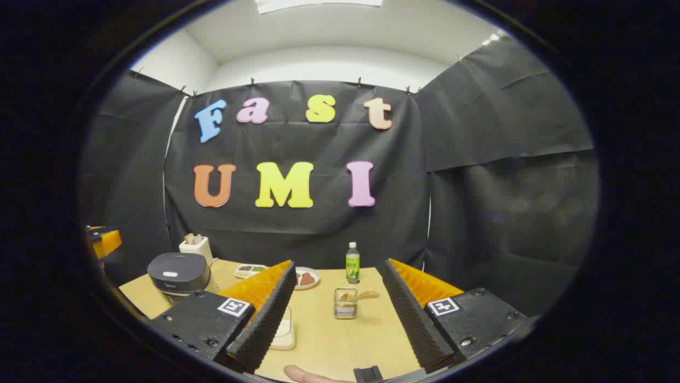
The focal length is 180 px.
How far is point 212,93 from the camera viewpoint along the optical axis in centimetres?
88.1

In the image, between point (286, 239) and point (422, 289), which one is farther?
point (286, 239)

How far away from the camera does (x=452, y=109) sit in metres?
0.74

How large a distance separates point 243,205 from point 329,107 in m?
0.91

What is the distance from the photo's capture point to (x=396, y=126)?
107.7 cm

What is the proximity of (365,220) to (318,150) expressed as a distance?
1.858 ft

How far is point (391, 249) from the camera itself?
1.03m

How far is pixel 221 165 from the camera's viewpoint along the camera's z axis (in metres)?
0.93

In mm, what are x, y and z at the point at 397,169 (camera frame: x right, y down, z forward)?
(372, -162, 1081)

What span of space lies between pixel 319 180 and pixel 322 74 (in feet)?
3.12

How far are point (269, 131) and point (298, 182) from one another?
16.71 inches

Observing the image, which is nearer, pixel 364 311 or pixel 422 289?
pixel 422 289

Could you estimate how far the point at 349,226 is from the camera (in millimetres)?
1050

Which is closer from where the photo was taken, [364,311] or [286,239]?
[364,311]

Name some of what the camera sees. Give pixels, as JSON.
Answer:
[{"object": "wooden table", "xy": [364, 344]}]

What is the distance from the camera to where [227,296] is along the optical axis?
0.07 meters

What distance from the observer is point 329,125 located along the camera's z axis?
3.497 ft

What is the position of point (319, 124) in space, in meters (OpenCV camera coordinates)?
(-0.129, -0.491, 1.060)
